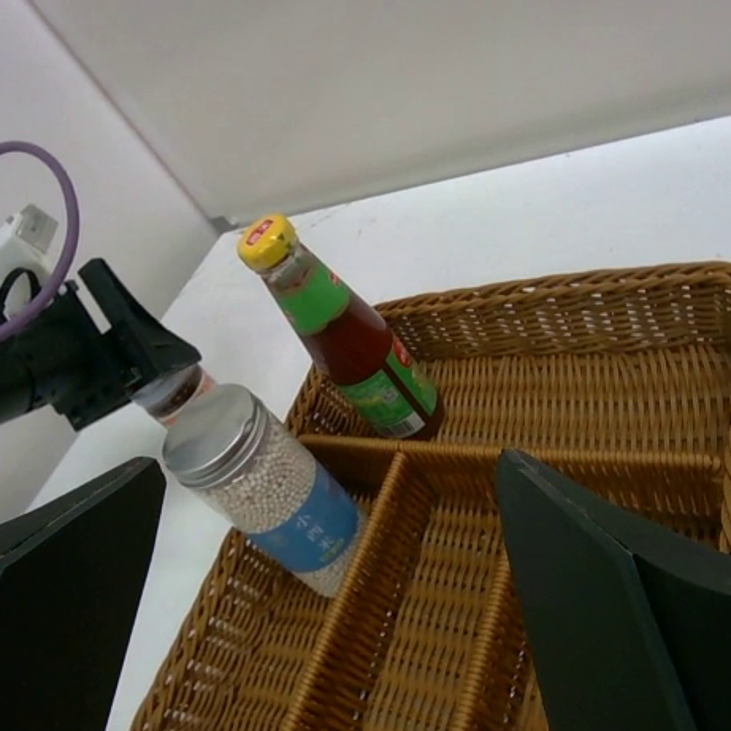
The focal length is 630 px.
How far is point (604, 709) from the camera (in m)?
0.087
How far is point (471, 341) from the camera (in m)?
0.452
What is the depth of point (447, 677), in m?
0.326
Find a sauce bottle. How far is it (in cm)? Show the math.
Pixel: (351, 341)
Endpoints: (311, 354), (371, 307)
Apparent span = √((371 - 311)² + (354 - 307)²) = 76 px
True span ≈ 4.6 cm
Depth = focal length · true span / apparent span = 630 · 4.6 / 76 = 38.1 cm
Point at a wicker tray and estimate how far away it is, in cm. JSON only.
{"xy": [628, 376], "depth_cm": 38.2}
